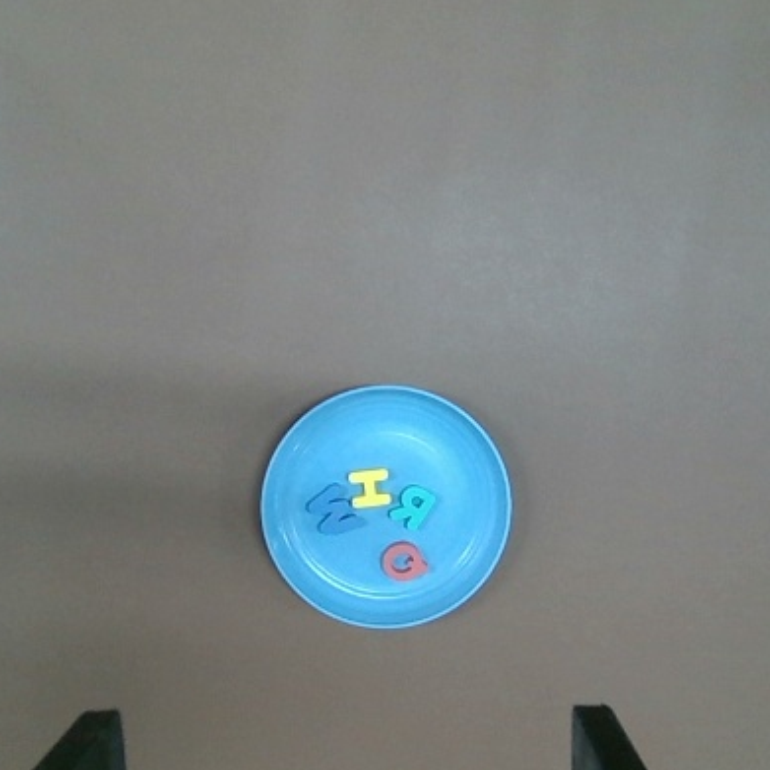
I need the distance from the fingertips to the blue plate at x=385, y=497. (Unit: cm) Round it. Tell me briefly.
45cm, roughly.
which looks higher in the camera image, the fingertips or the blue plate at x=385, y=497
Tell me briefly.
The blue plate at x=385, y=497 is higher in the camera image.
